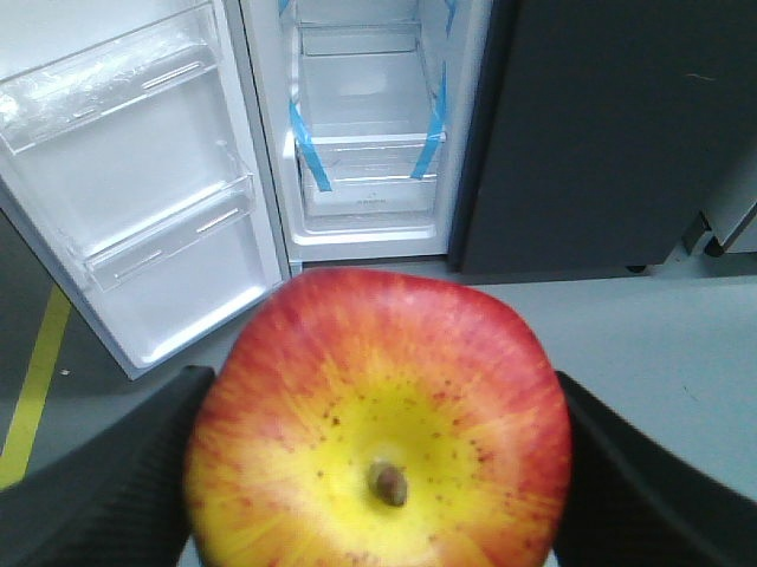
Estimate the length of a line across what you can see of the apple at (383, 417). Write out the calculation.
Real size ≈ 6.0 cm
Edge pixels: (198, 417), (569, 417)
Size in the image = 569 - 198 = 371 px
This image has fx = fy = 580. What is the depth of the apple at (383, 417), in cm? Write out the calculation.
Depth = focal length × real size / size in the image = 580 × 6.0 / 371 = 9.4 cm
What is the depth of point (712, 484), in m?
0.078
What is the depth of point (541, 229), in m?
1.202
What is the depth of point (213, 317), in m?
1.177
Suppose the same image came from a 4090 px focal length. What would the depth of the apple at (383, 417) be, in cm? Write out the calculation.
Depth = focal length × real size / size in the image = 4090 × 6.0 / 371 = 66.1 cm
